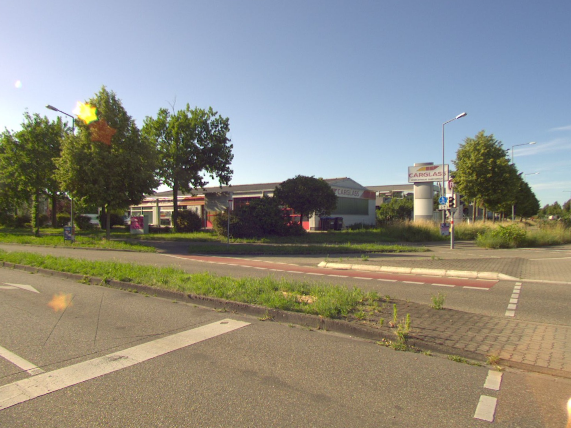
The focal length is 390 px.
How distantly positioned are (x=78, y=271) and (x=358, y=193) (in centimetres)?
3875

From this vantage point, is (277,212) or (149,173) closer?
(149,173)

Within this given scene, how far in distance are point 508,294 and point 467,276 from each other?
3.06 meters

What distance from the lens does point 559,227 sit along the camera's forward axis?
33236 mm

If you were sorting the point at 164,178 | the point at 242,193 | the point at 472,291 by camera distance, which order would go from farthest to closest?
1. the point at 242,193
2. the point at 164,178
3. the point at 472,291

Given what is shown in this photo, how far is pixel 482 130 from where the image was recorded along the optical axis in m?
33.5

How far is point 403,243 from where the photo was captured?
2703cm

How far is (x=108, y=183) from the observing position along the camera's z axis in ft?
74.3

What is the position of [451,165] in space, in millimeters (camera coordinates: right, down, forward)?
(14135, -4072, 34911)

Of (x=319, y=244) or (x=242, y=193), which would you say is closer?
(x=319, y=244)

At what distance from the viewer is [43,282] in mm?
9421

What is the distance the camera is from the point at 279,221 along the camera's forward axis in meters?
28.2

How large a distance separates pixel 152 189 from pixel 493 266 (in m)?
19.5

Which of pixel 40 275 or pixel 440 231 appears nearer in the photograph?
pixel 40 275

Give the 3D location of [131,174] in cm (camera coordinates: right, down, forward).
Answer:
(-940, -235, 2321)

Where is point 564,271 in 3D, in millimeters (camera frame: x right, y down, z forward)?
(8215, 1676, 12354)

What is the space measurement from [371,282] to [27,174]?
2784cm

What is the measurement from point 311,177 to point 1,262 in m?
21.1

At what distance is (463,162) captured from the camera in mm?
32915

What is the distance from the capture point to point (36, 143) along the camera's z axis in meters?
27.7

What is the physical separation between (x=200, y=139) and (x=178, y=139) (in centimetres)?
172

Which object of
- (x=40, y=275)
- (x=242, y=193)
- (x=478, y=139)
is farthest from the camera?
(x=242, y=193)

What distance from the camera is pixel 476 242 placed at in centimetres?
2856
